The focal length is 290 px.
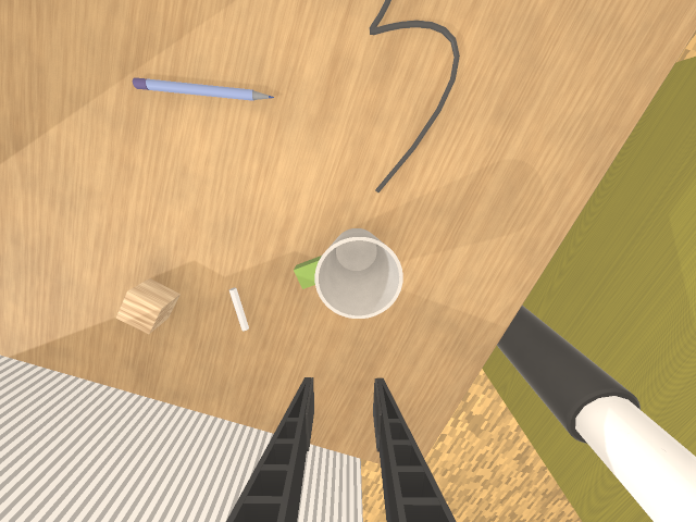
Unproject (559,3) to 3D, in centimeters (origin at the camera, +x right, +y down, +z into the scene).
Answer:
(18.1, -22.0, 24.7)

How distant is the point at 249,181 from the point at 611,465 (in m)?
0.492

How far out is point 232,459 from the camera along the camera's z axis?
56.4 centimetres

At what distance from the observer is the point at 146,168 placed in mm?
290

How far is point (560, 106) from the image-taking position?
27.1 cm

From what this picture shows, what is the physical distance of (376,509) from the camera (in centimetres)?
183.6

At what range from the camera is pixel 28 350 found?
1.176 ft

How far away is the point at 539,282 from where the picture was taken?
72.9cm

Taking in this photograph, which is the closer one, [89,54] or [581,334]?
[89,54]

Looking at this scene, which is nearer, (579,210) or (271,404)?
(579,210)

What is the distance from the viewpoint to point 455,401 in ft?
1.246

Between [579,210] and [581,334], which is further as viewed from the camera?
[581,334]

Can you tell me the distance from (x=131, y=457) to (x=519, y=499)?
225.4 centimetres

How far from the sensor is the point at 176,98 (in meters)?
0.271

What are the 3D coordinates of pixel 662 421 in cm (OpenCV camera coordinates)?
(45.5, 23.2, 41.8)

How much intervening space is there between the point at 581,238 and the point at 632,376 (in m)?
0.310

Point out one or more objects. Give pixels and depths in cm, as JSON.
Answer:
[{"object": "pen", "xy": [198, 89], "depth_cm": 26.0}, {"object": "block", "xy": [307, 272], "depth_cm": 30.6}, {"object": "cup", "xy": [358, 275], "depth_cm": 30.9}]

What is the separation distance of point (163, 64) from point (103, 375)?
1.219ft
